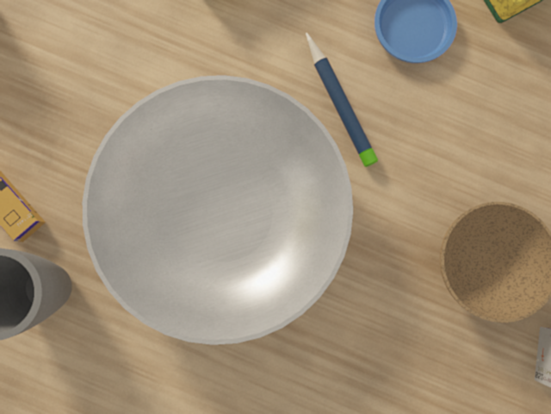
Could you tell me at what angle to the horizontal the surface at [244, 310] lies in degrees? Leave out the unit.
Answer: 48
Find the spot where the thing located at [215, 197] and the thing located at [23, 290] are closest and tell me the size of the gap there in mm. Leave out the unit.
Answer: 26
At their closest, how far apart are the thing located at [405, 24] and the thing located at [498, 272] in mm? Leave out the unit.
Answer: 120
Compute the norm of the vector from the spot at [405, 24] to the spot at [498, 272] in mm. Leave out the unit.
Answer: 208
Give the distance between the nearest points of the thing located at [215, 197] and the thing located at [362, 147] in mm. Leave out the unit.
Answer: 38
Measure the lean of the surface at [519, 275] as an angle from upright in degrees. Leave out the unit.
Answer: 48
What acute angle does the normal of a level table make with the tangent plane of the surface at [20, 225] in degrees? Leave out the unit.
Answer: 90
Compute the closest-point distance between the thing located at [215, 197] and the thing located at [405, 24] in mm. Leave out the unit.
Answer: 96
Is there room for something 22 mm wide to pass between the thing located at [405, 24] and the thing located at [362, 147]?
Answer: yep
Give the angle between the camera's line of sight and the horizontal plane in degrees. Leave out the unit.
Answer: 84
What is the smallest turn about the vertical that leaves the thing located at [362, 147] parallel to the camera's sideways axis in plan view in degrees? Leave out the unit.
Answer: 64
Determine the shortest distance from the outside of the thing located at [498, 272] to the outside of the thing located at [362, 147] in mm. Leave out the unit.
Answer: 71
